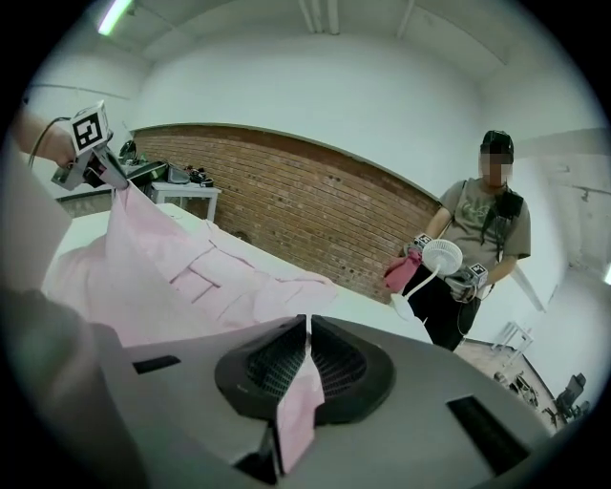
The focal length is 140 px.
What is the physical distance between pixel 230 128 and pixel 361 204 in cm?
160.9

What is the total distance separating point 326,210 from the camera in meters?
1.306

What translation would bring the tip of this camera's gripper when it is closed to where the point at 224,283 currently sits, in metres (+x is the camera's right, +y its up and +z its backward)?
(-0.169, -0.024, -0.165)

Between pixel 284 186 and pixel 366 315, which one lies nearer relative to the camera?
pixel 366 315

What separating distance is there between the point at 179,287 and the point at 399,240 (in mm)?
1540

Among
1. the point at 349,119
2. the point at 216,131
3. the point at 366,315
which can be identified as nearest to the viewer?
the point at 366,315

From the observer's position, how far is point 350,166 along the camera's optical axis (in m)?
1.156

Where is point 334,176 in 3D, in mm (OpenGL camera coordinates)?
(228, 629, -1205)

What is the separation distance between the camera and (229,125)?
3.619 feet

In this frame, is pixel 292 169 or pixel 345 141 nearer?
pixel 345 141

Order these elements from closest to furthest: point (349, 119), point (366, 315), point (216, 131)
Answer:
point (366, 315)
point (349, 119)
point (216, 131)

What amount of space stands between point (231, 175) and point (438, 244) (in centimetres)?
176.3

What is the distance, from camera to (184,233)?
0.364 meters

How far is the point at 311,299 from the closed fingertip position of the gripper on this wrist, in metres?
0.237

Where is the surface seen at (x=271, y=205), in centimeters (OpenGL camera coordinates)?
(-37.3, 40.4, -137.8)

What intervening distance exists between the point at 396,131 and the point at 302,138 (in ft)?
2.613

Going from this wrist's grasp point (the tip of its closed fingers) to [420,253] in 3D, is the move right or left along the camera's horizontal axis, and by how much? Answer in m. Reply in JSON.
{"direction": "right", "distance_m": 0.454}

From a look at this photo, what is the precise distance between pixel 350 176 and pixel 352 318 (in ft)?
3.942

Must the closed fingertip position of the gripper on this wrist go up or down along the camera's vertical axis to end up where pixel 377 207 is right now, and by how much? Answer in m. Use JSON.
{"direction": "up", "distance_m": 0.406}

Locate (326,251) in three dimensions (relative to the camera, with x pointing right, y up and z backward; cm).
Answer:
(16.8, -5.2, -142.0)

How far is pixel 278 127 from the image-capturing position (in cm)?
103.9

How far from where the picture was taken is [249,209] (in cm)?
142.6

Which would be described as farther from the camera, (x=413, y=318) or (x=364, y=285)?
(x=364, y=285)

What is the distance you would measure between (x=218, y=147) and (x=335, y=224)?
156.4cm

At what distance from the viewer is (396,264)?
1.703 ft

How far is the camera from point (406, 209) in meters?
1.173

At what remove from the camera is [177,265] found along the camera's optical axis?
0.250m
